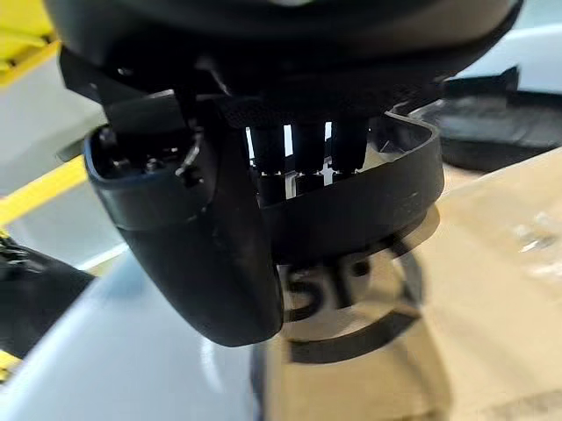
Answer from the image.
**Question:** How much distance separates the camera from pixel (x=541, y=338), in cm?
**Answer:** 10.2 centimeters

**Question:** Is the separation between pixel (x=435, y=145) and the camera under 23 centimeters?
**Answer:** yes

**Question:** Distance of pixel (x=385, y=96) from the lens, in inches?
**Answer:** 2.4 inches

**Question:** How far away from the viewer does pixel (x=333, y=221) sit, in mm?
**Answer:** 103 millimeters

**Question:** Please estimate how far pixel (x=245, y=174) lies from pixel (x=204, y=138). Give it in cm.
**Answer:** 1.2 centimeters

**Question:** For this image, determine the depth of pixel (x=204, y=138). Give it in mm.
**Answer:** 54 millimeters

